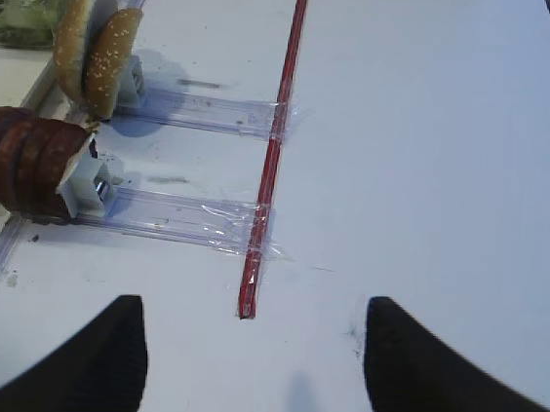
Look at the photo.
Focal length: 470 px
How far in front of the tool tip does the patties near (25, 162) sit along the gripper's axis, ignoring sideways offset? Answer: Approximately 7.2 inches
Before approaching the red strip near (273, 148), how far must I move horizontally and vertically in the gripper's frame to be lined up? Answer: Right: 0.6 inches and down: 1.0 inches
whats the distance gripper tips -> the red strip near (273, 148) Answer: Approximately 10.8 inches
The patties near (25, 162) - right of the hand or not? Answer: No
